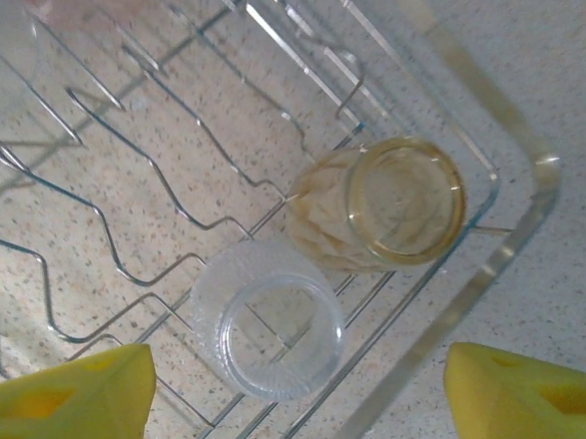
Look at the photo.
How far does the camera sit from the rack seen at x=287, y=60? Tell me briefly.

About 269 mm from the camera.

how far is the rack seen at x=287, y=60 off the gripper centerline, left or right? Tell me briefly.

Around 7 mm to the left.

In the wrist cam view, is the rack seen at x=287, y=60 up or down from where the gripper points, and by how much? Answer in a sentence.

I'd say 51 mm up.

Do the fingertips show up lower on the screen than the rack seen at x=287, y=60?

Yes.

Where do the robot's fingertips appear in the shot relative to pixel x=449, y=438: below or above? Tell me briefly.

In the shot, the robot's fingertips are above pixel x=449, y=438.

